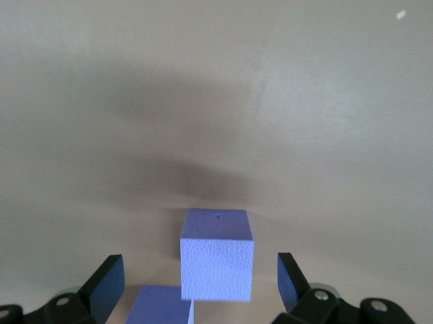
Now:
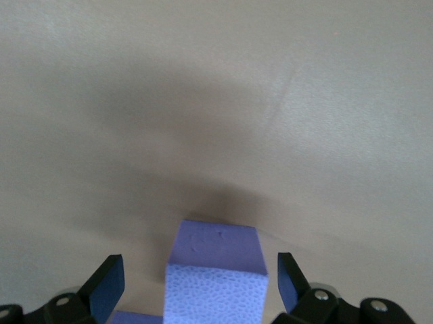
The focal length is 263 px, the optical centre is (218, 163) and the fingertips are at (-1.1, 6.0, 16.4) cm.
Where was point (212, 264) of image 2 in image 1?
[213, 237]
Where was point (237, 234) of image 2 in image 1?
[232, 216]
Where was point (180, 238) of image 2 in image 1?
[188, 222]
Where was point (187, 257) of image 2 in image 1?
[194, 234]
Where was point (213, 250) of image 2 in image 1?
[214, 228]
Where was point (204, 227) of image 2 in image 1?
[206, 213]
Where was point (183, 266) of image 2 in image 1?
[192, 240]
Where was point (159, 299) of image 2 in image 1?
[176, 273]
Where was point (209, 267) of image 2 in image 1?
[211, 239]
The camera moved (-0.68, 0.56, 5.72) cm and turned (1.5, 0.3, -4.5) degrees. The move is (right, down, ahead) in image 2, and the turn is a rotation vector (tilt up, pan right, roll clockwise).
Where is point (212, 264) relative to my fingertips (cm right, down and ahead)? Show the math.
Match in image 1: (213, 237)
Lens distortion: small
With the camera's turn undone = (213, 237) rotated by (-1.5, -0.3, 4.5) degrees = (205, 244)
Shift in y = 244 - 264 = -20 px
Pixels from centre = 244 - 163 = 81 px
Depth = (focal length * move down - pixels from centre * move ahead) / shift = (263 * 0.56 - 81 * 5.72) / (-20) = (147.28 - 463.32) / (-20) = -316.04 / (-20) = 15.8 cm
Right of the camera = (x - centre x) * depth / focal length = (212 - 218) * 15.8 / 263 = -0.4 cm
Down from the camera = (y - centre y) * depth / focal length = (264 - 163) * 15.8 / 263 = 6.1 cm
Offset = (right, down, depth) - fingertips = (-0.4, 6.1, 15.8) - (-1.1, 6.0, 16.4) = (0.7, 0.1, -0.6) cm
Between the fingers? yes
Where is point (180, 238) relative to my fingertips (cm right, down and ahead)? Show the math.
Match in image 1: (188, 222)
Lens distortion: small, but there's too little parallax to triangulate reliably
Estimated depth ≈ 18.3 cm
Right of the camera = (x - centre x) * depth / focal length = (180 - 218) * 18.3 / 263 = -2.6 cm
Down from the camera = (y - centre y) * depth / focal length = (238 - 163) * 18.3 / 263 = 5.2 cm
Offset = (right, down, depth) - fingertips = (-2.6, 5.2, 18.3) - (-1.1, 6.0, 16.4) = (-1.5, -0.8, 1.9) cm
Between the fingers? no
